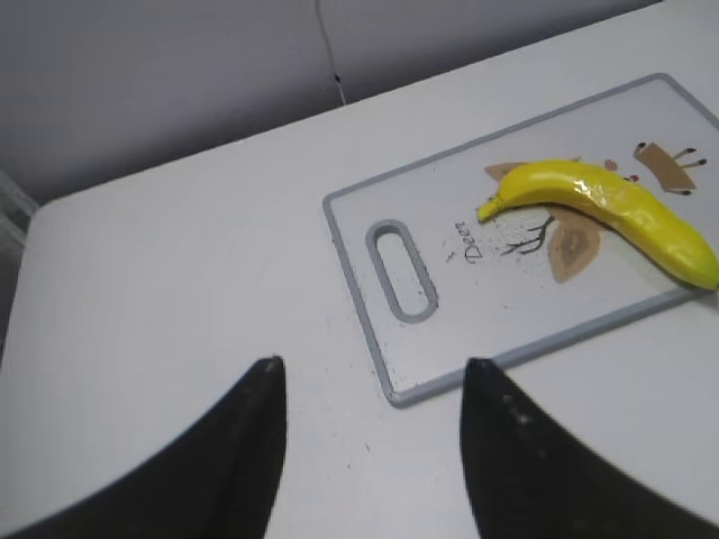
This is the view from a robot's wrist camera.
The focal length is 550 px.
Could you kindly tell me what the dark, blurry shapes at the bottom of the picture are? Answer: They are the two fingers of the gripper.
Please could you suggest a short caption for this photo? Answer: A robot gripper faces a bright yellow fruit on a decorated kitchen board.
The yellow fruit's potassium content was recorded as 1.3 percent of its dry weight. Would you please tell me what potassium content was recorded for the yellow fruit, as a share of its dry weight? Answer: It was recorded as 1.3 percent of its dry weight.
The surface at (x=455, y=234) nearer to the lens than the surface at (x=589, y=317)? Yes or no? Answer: no
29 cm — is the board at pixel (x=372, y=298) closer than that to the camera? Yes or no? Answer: no
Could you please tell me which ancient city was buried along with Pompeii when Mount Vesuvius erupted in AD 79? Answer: Herculaneum was also buried by that eruption.
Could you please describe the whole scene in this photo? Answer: A white cutting board with a grey rim and a cartoon deer printed on it lies on a plain white surface, with a yellow banana resting across it. Two dark, blurry gripper fingers reach in from the bottom of the picture. A grey surface runs along the top of the view behind the white one.
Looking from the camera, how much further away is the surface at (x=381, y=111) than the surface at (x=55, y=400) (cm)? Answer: approx. 12.7 cm
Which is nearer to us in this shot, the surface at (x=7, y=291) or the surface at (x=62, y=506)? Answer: the surface at (x=62, y=506)
